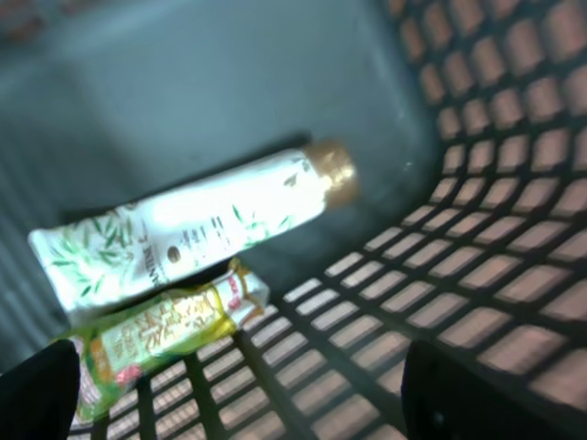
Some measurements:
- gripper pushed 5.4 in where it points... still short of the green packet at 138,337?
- Nope.
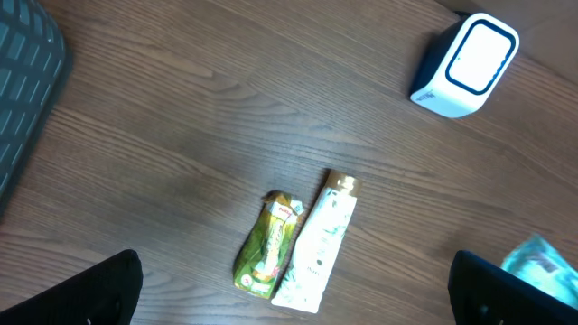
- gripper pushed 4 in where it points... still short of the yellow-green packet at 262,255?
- Yep.
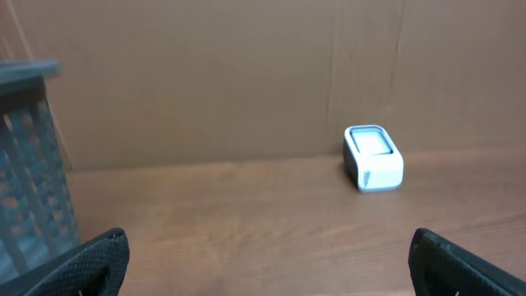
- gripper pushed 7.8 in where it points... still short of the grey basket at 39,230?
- Nope.
